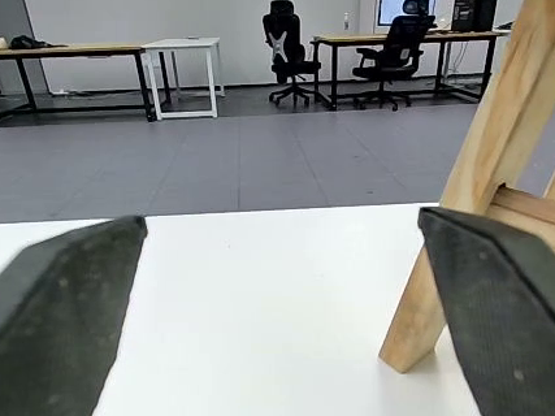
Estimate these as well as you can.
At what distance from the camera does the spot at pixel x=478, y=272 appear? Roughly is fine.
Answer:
3 inches.
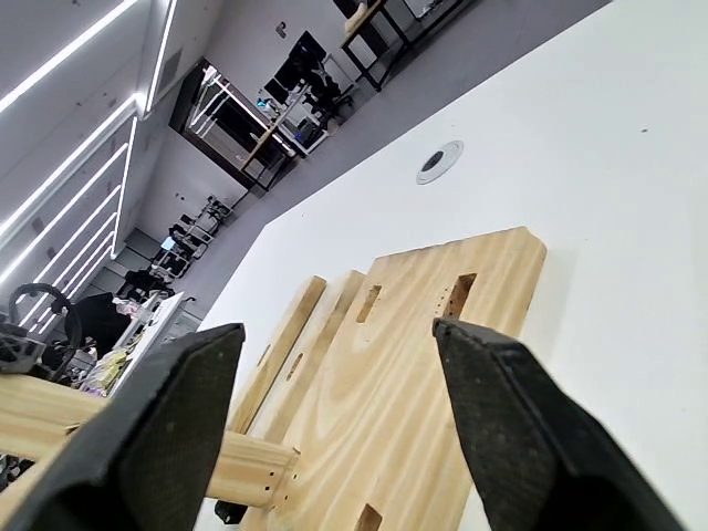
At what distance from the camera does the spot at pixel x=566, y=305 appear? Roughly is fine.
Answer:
7 inches.
